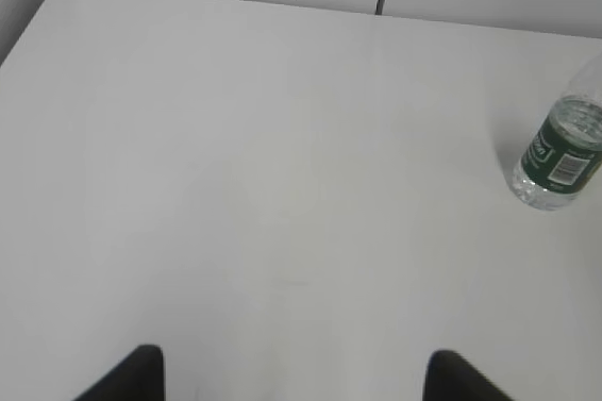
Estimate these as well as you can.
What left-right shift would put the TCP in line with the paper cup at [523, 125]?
I don't see any paper cup in this image.
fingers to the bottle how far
Around 384 millimeters, I'd say.
